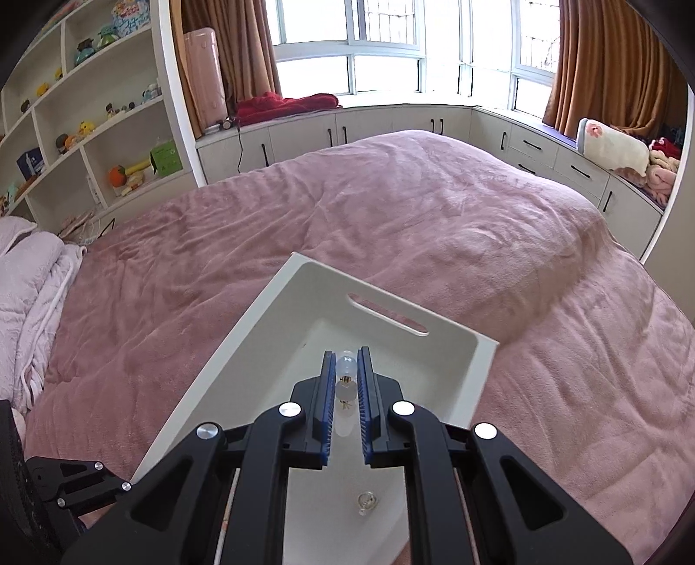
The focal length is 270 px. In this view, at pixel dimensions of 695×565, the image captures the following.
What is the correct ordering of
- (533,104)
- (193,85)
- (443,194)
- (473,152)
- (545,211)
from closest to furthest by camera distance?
(545,211)
(443,194)
(473,152)
(193,85)
(533,104)

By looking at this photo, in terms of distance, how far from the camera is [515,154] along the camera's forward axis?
129.7 centimetres

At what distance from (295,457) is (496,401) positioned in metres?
0.248

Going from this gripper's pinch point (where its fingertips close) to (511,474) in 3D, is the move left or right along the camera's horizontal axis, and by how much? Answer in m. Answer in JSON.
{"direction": "right", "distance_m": 0.045}

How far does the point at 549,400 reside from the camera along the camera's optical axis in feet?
0.715

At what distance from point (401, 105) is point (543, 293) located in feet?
4.665

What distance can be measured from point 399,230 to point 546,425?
1.239 ft

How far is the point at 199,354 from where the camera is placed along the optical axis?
0.301 m

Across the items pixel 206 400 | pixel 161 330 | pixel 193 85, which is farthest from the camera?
pixel 193 85

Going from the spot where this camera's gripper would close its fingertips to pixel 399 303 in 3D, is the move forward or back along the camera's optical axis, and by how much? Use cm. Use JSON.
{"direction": "forward", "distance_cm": 7.5}

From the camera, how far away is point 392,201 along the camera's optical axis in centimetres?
53.4

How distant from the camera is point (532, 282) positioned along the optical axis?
1.010ft

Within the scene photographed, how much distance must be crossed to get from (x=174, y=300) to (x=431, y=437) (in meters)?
0.472

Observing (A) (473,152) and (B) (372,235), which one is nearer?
(B) (372,235)

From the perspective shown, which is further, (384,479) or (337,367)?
(384,479)

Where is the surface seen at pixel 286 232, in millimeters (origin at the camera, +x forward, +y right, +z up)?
(497, -117, 109)

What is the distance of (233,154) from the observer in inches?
42.02

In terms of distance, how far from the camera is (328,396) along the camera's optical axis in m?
0.090

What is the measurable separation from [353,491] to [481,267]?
0.303 metres

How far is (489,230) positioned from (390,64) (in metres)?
2.089

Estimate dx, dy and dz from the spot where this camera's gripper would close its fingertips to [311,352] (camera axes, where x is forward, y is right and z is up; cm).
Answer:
(15.3, -4.0, -3.2)

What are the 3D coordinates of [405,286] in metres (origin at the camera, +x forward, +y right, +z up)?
(0.327, 0.072, 0.003)

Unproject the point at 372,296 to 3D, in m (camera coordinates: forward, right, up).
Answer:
(0.214, 0.020, -0.006)

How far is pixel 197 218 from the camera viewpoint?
58.8cm

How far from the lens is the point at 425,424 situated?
0.071m

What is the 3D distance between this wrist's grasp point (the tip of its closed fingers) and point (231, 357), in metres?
0.101

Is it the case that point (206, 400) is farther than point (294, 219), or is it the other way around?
point (294, 219)
